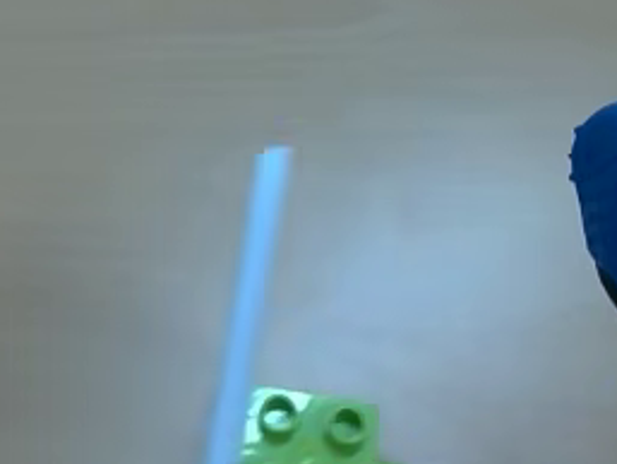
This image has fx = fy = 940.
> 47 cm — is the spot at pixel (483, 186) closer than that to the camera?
yes
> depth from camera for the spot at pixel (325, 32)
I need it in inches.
12.9
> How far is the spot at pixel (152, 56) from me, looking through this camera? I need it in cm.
31.5
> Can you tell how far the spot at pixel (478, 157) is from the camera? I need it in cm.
30.7
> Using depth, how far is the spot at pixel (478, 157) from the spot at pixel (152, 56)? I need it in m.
0.114
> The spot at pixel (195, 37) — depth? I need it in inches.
12.6
